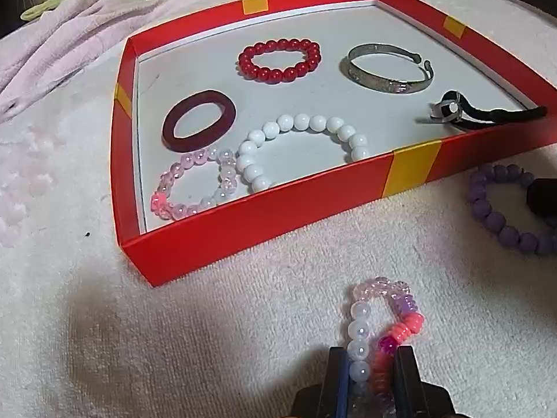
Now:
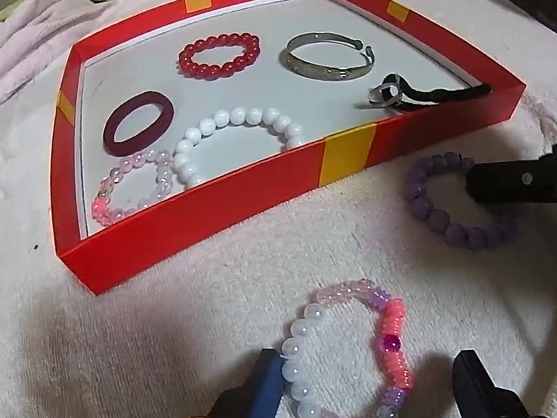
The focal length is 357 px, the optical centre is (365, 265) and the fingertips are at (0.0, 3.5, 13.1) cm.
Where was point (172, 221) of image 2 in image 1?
[238, 221]
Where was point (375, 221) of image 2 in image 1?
[435, 235]
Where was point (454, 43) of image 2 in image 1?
[510, 63]
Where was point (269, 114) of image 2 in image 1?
[333, 122]
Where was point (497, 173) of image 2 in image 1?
out of view
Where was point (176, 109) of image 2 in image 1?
[238, 110]
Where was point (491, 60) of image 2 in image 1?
[546, 83]
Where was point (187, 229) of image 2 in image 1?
[252, 230]
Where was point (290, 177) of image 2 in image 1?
[355, 186]
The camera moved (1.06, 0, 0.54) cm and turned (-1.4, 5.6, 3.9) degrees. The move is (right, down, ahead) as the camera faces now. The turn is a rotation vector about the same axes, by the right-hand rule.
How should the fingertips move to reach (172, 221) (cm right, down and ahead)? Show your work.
Same point in image 1: (238, 221)
Lens distortion: too large to triangulate
Estimated depth ≈ 11.9 cm
Right of the camera ≈ -7.2 cm
Down from the camera ≈ -1.7 cm
Offset = (right, down, depth) - fingertips = (-7.2, -1.7, 11.9) - (0.0, 3.5, 13.1) = (-7.2, -5.2, -1.2) cm
Between the fingers? no
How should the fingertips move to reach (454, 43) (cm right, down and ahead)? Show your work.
Same point in image 1: (510, 63)
Lens distortion: too large to triangulate
Estimated depth ≈ 22.1 cm
Right of the camera ≈ 6.6 cm
Down from the camera ≈ -16.5 cm
Offset = (right, down, depth) - fingertips = (6.6, -16.5, 22.1) - (0.0, 3.5, 13.1) = (6.6, -20.0, 9.0) cm
Between the fingers? no
